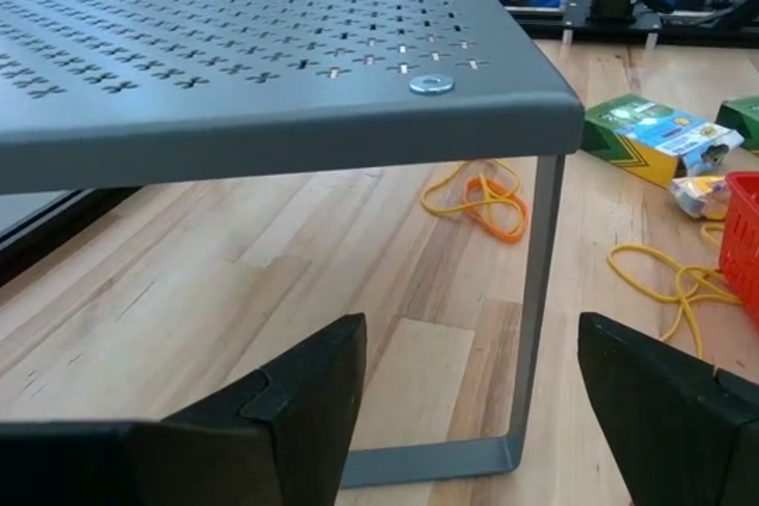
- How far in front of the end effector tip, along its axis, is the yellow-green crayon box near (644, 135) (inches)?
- 10.3 in
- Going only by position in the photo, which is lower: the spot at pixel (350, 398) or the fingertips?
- the spot at pixel (350, 398)
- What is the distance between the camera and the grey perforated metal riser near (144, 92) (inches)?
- 3.9 in
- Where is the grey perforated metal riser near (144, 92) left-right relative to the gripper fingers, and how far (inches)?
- 2.9 in left
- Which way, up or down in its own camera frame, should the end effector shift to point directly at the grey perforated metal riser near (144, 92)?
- up
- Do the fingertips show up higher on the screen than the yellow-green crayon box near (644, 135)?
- no
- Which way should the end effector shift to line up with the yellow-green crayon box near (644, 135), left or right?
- right
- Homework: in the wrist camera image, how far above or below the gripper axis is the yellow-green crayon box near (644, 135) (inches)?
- 1.0 in up
